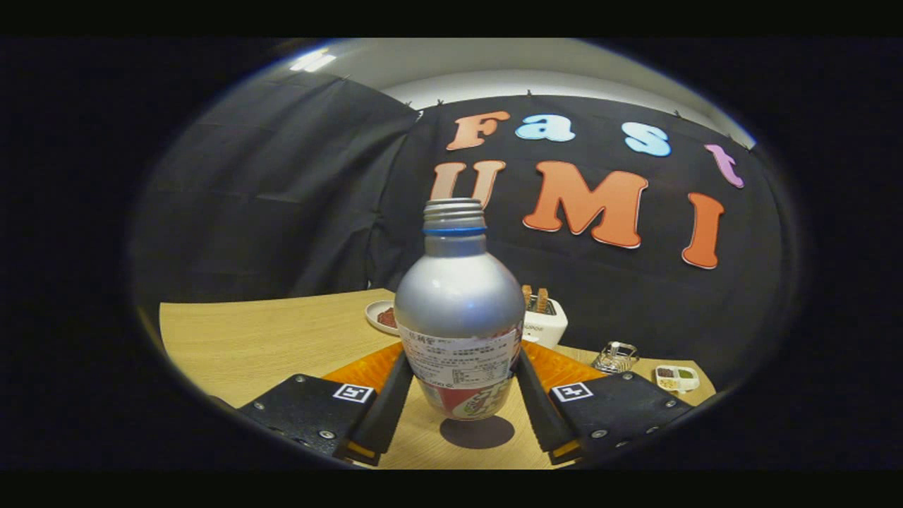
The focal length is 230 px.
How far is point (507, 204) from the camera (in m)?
0.75
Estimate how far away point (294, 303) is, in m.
0.49
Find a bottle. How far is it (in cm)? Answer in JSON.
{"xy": [459, 295], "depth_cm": 9.4}
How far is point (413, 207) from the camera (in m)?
0.92
